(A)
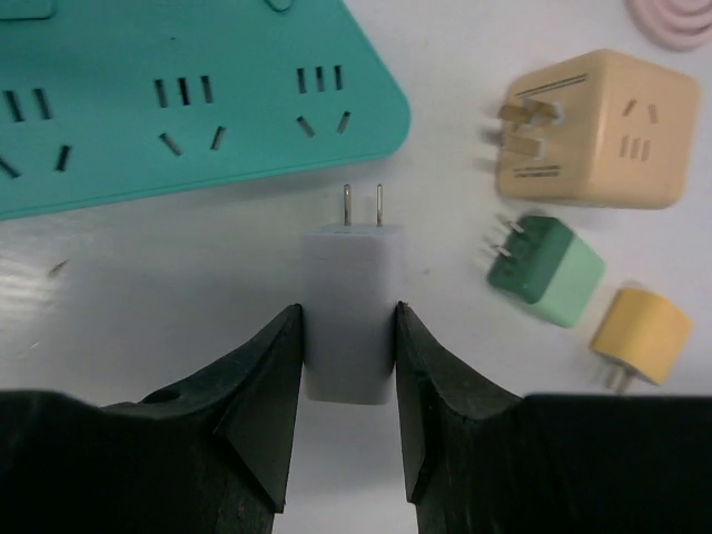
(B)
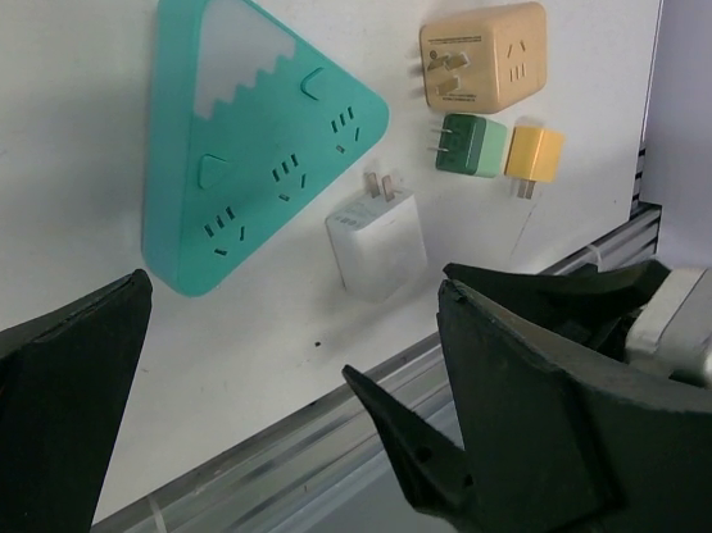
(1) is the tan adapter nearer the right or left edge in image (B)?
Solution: right
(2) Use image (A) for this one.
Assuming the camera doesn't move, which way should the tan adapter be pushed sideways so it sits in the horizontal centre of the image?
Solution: left
